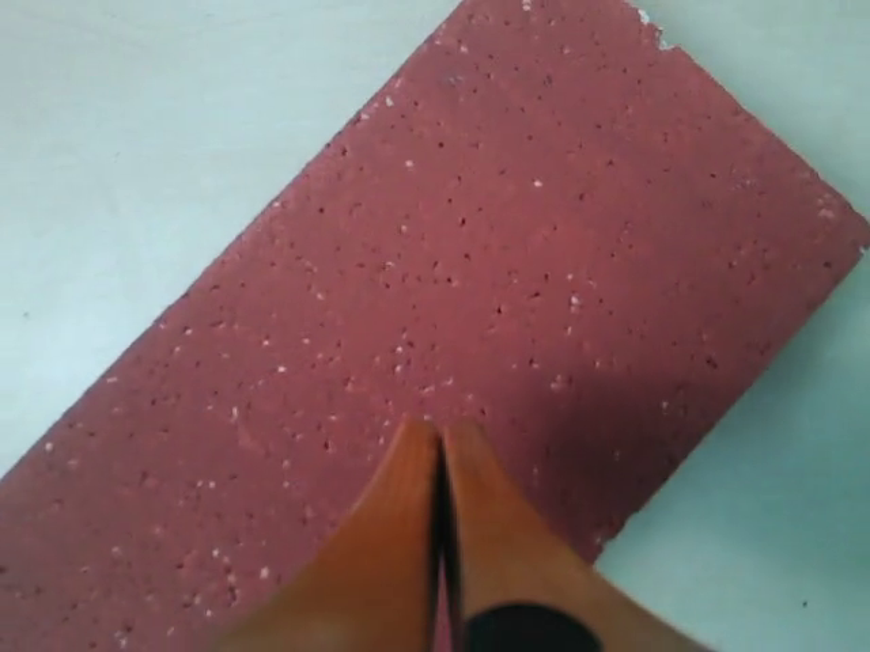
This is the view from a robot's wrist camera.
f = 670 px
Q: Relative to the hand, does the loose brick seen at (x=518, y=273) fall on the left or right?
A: Right
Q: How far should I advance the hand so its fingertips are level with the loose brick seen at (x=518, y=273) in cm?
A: ~6.8 cm
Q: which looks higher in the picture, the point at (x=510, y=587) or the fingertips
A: The fingertips
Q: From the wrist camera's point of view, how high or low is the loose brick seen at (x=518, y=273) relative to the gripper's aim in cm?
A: Up: 1.5 cm
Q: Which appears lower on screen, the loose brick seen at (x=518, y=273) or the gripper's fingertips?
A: The gripper's fingertips
